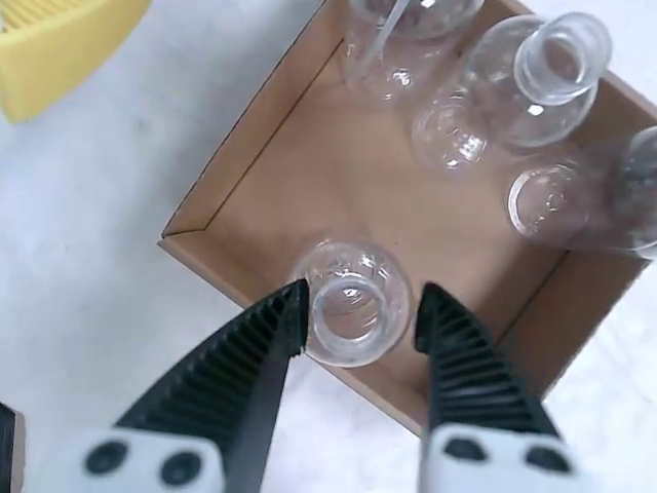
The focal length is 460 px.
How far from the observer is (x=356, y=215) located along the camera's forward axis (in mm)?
233

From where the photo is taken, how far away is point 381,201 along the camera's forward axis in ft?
0.765

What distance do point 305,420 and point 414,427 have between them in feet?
0.222

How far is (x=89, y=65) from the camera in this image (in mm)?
127

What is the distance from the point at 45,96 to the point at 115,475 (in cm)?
9.5

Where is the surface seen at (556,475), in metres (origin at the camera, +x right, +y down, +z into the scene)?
(0.036, 0.036, 0.071)

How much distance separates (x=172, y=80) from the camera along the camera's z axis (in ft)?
0.775

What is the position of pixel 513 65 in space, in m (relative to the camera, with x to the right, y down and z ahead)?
(0.052, -0.048, 0.127)

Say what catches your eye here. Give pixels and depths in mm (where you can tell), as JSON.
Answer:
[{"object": "brown cardboard box", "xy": [237, 163], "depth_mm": 207}, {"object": "clear plastic open-necked bottle", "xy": [349, 307]}]

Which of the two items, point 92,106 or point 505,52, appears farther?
point 92,106

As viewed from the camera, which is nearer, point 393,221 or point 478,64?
point 478,64

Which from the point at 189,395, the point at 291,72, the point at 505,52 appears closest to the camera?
the point at 189,395

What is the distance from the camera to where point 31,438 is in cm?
23.1

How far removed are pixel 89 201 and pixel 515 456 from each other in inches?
8.72

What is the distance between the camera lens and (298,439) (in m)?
0.229

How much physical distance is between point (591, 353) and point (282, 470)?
164 millimetres

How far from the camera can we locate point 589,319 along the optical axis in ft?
0.604

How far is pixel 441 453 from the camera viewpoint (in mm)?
74
